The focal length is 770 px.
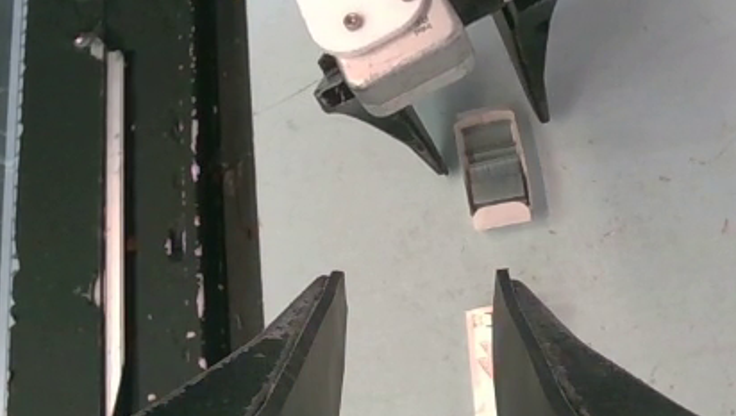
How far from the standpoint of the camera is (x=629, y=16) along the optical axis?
0.412 meters

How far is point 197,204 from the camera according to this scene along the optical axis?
1.481 ft

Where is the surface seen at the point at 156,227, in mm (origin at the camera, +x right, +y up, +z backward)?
(-121, -11, -455)

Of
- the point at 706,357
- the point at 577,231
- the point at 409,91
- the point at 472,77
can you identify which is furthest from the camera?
the point at 472,77

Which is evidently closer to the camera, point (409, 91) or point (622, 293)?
point (409, 91)

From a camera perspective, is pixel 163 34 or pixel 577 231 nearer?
pixel 577 231

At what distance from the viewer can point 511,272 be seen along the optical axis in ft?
1.284

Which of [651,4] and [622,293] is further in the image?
[651,4]

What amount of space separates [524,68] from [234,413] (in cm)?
29.7

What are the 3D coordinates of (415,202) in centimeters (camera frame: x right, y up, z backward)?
(2.6, 0.3, -41.6)

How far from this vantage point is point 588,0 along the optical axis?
0.422 meters

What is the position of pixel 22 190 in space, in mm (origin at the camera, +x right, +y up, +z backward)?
(-209, 11, -485)

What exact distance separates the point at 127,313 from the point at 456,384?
0.191m

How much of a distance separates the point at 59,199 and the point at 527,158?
279 millimetres

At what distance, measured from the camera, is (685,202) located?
376mm

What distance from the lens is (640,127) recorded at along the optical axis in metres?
0.393

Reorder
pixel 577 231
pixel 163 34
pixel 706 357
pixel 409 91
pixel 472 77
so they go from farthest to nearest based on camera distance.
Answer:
pixel 163 34, pixel 472 77, pixel 577 231, pixel 706 357, pixel 409 91

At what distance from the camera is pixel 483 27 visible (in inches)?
17.11

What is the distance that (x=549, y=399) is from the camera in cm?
8.7

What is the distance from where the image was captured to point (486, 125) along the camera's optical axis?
0.412 meters

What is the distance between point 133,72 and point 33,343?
0.173 m

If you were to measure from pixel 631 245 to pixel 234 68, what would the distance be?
25.9cm
